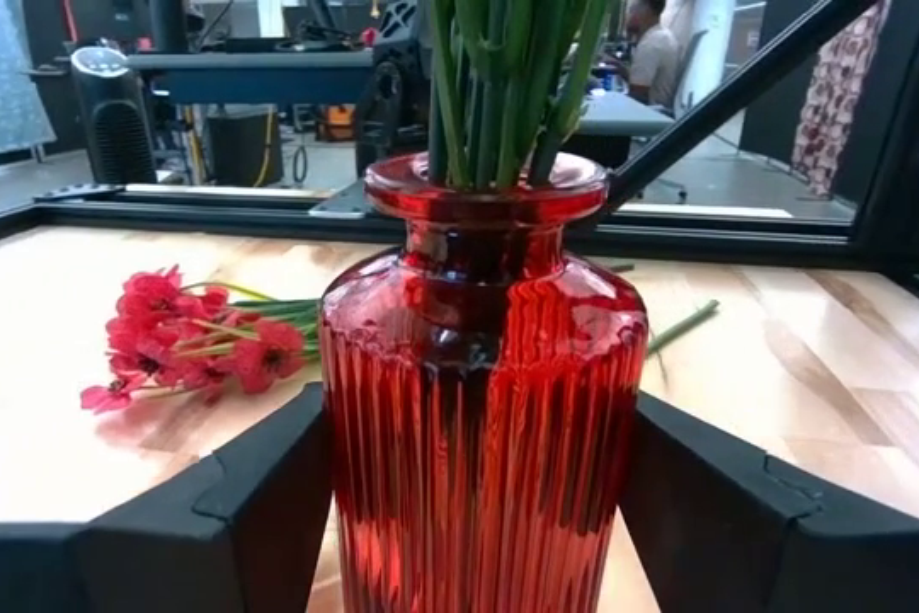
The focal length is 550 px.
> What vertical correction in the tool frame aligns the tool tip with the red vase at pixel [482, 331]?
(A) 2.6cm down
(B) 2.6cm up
B
